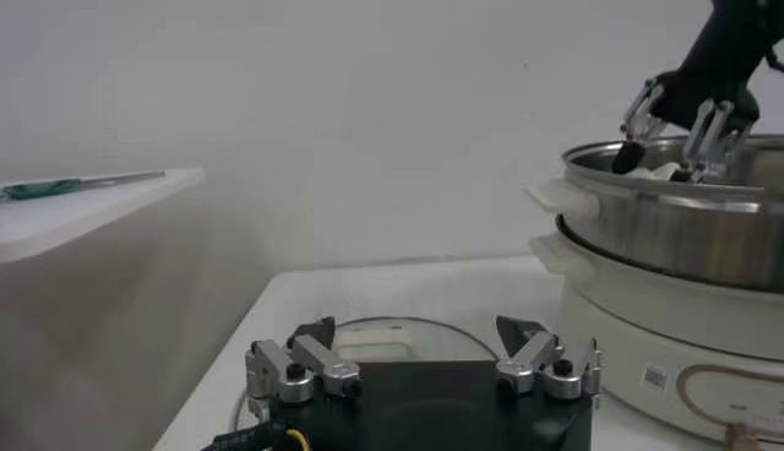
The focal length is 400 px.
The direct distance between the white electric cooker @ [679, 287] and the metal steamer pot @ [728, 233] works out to 5.3 cm.
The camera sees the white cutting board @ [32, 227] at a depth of 33.9 cm.
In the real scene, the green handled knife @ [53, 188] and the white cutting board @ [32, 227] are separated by 19.2 cm, point to point.
